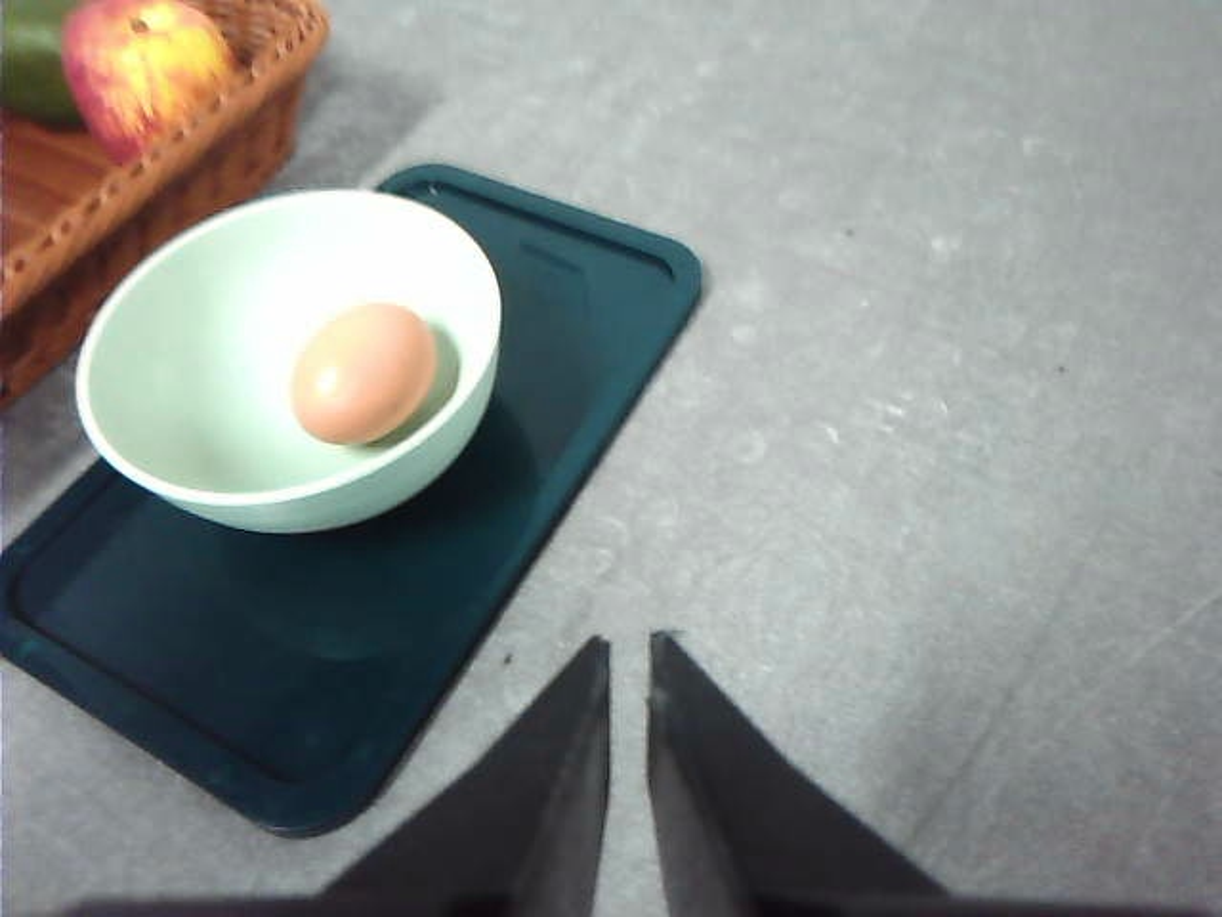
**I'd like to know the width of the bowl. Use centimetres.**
12.9 centimeters.

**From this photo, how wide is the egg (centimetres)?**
5.2 centimeters.

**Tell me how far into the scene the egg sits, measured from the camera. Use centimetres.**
28.2 centimeters.

